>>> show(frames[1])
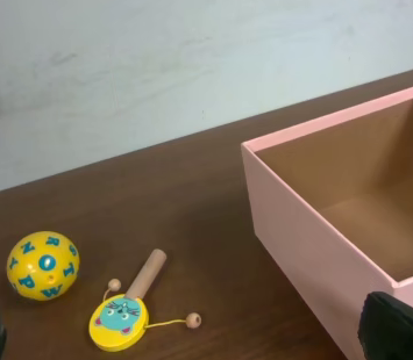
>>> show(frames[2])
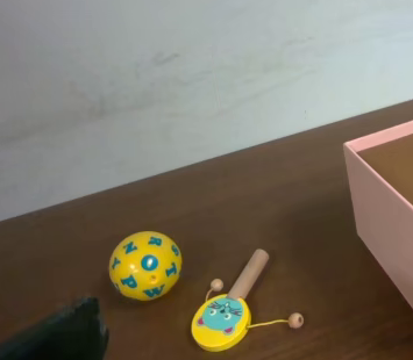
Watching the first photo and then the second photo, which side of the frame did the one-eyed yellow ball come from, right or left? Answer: left
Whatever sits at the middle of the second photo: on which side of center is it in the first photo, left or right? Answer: left
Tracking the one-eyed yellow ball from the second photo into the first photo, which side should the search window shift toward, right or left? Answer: left
